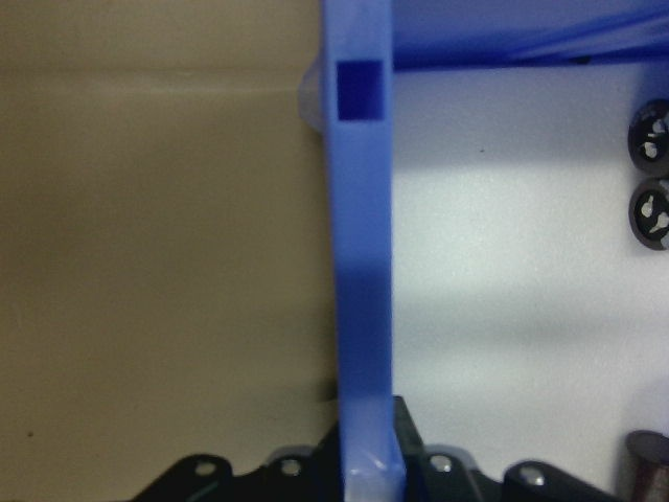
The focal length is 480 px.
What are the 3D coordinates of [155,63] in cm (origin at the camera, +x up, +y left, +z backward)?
(8.6, 8.4, -22.2)

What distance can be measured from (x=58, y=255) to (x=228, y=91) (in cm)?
11.8

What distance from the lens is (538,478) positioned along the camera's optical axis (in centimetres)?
10.6

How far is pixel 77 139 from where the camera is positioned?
22.8 cm

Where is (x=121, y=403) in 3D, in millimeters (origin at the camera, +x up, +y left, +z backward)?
(-84, 120, -266)

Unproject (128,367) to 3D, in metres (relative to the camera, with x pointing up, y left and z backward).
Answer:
(-0.063, 0.114, -0.261)

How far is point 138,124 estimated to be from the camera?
0.228m

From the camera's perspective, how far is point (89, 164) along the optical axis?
0.759 feet

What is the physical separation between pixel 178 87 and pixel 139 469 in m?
0.214

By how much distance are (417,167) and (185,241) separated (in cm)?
12.2

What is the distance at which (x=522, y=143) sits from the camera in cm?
23.8

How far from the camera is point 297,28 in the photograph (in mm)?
223

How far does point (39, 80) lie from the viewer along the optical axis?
8.62 inches

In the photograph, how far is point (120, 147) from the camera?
23.1 centimetres

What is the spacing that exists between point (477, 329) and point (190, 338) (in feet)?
0.506

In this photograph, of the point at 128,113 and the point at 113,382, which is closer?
the point at 128,113

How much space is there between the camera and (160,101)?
8.92 inches

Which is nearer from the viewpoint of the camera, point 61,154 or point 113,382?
point 61,154

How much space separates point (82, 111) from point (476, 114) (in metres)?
0.186

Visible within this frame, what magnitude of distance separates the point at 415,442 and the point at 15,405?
0.239 meters
